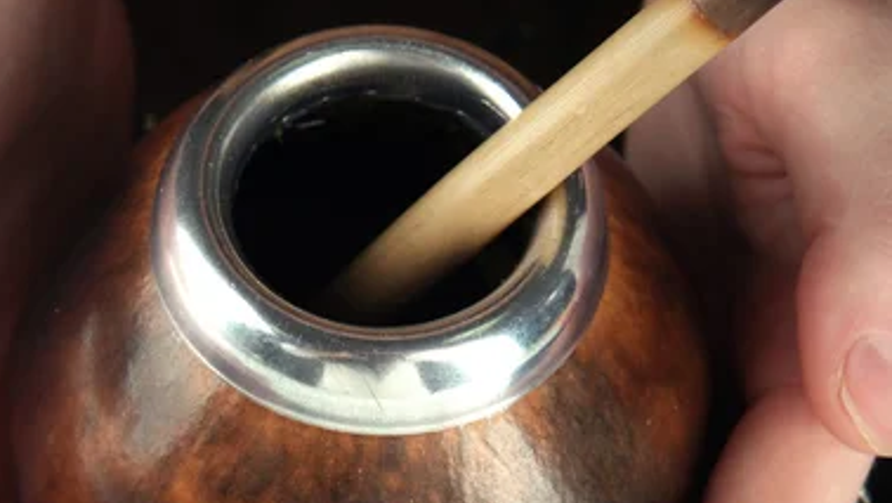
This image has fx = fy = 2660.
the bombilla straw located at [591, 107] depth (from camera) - 0.332 m
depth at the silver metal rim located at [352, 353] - 0.331 m
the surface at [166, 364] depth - 0.345 m
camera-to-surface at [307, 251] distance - 0.385 m
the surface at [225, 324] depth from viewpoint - 0.336 m
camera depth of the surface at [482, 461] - 0.341 m
